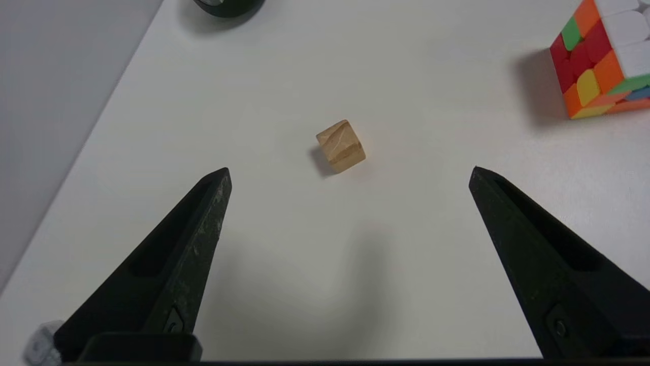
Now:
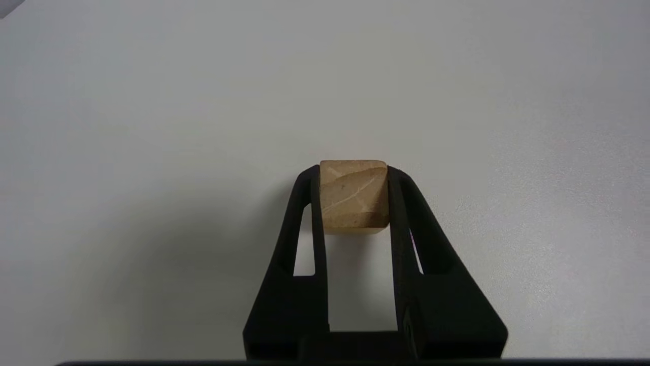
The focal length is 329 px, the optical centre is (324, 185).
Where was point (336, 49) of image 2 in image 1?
[296, 69]
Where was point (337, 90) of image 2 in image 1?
[305, 92]
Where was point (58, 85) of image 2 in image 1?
[140, 150]
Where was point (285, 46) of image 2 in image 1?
[266, 78]
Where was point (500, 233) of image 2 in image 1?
[420, 136]
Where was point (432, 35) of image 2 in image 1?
[348, 40]
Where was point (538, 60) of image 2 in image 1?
[412, 32]
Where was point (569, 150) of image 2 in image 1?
[444, 77]
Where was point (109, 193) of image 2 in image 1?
hidden
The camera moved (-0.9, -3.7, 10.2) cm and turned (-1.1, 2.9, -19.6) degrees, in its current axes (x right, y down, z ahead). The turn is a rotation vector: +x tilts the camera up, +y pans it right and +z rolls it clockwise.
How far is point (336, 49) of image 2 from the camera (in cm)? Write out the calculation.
In image 1: (296, 69)
Lens distortion: small
With the camera's turn undone = (296, 69) rotated by (1.1, -2.9, 19.6) degrees = (321, 56)
Shift in x = 321 - 336 = -15 px
Pixels from centre = 321 - 324 = -3 px
Depth = (focal length × move right - pixels from centre × move ahead) / shift = (329 × (-0.9) - (-3) × 10.2) / (-15) = (-296.1 - (-30.6)) / (-15) = -265.5 / (-15) = 17.7 cm
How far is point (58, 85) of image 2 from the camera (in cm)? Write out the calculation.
In image 1: (140, 150)
Lens distortion: small
With the camera's turn undone = (140, 150) rotated by (1.1, -2.9, 19.6) degrees = (142, 78)
Shift in x = 142 - 58 = 84 px
Pixels from centre = 142 - 324 = -182 px
Depth = (focal length × move right - pixels from centre × move ahead) / shift = (329 × (-0.9) - (-182) × 10.2) / 84 = (-296.1 - (-1856.4)) / 84 = 1560.3 / 84 = 18.6 cm
